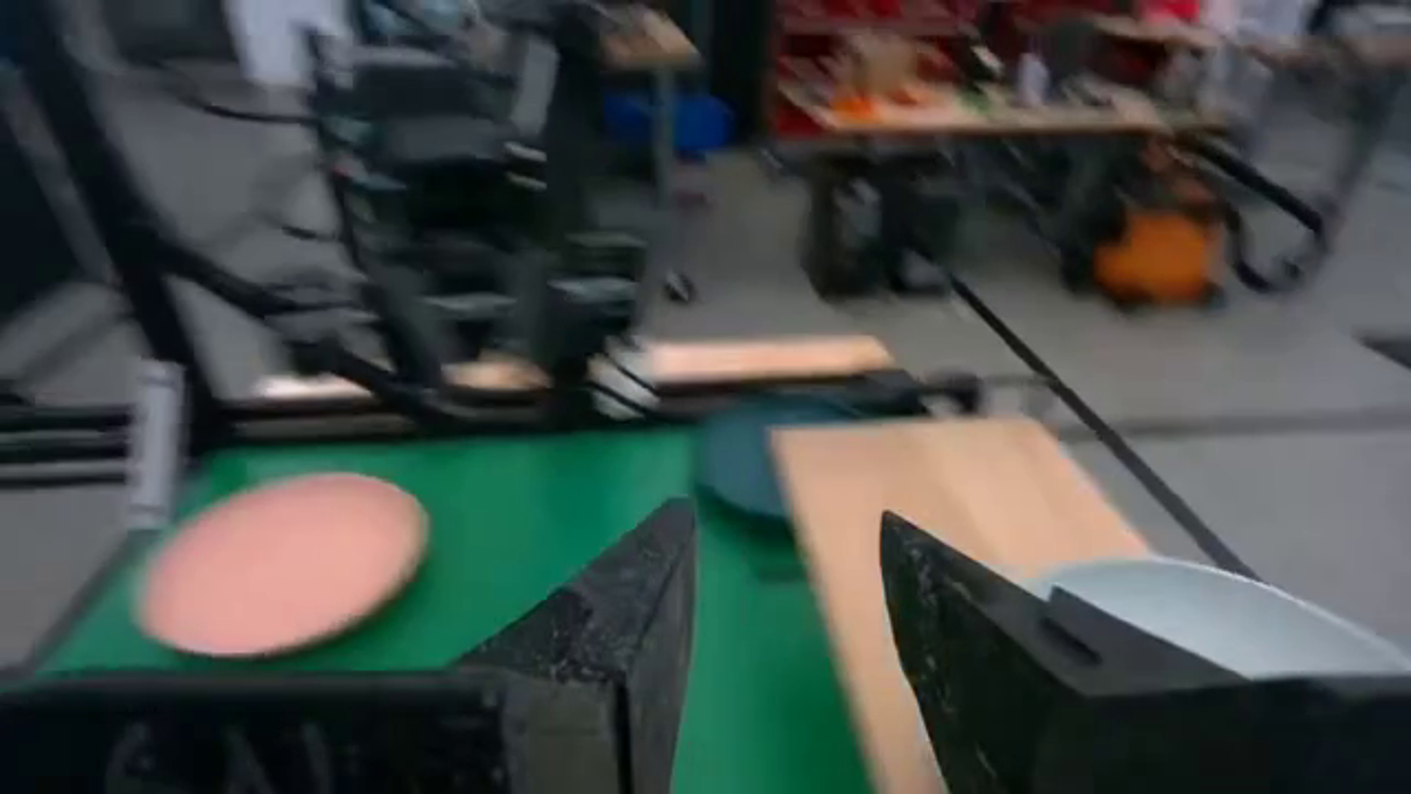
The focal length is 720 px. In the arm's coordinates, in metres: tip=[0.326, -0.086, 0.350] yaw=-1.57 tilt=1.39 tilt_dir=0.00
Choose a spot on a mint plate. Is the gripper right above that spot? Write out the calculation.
Mint plate: at (1235, 618)
Where the gripper would land: below the picture
Gap right in the picture ≈ 0.202 m
Gap up in the picture ≈ 0.116 m
Picture right, in the arm's axes = (cos(yaw), sin(yaw)) = (cos(-1.57), sin(-1.57)) = (0.001, -1.000)
Picture up, in the arm's axes = (-sin(yaw), cos(yaw)) = (1.000, 0.001)
Move = gap right × picture right + gap up × picture up = 0.202 × (0.001, -1.000) + 0.116 × (1.000, 0.001) = (0.116, -0.202) m
New position = tip + move = (0.326, -0.086) + (0.116, -0.202) = (0.442, -0.288) m
Length of the move = √(0.116² + (-0.202)²) = 0.233 m
Lined up (within 0.02 m)? 0.233 ≥ 0.02, so no
